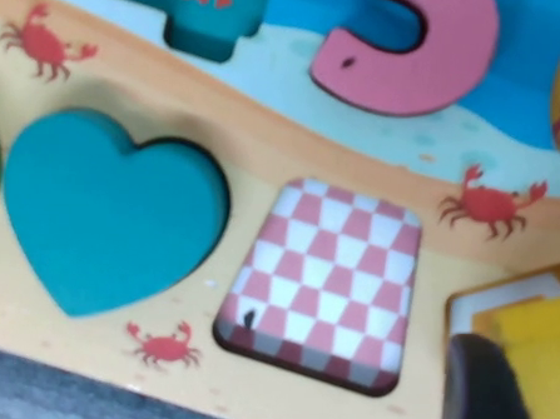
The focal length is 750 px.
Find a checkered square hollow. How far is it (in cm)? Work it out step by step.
Position in the image: (316, 304)
Opposite edges: (300, 370), (355, 193)
Size in the image = √((355 − 300)² + (370 − 193)²) = 185 px
Physical size ≈ 3.3 cm
Distance from the camera = focal length × physical size / size in the image = 750 × 3.3 / 185 = 13.4 cm
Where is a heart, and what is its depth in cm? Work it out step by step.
Position in the image: (115, 218)
Opposite edges: (16, 234), (218, 166)
Size in the image = √((218 − 16)² + (234 − 166)²) = 213 px
Physical size ≈ 3.5 cm
Distance from the camera = focal length × physical size / size in the image = 750 × 3.5 / 213 = 12.3 cm
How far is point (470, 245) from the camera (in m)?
0.125
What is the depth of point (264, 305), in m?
0.131
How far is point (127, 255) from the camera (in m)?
0.124
